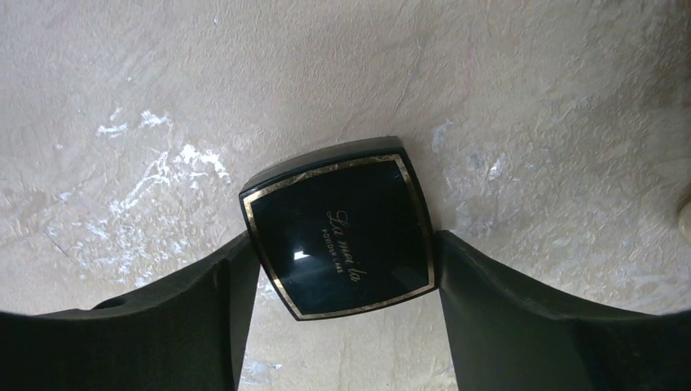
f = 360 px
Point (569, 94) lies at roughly 0.13 metres from the camera.
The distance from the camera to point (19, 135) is 0.14 metres.
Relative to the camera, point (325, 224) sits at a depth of 0.13 metres.
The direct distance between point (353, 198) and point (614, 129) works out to 0.10 metres.
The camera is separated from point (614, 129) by 0.13 metres.
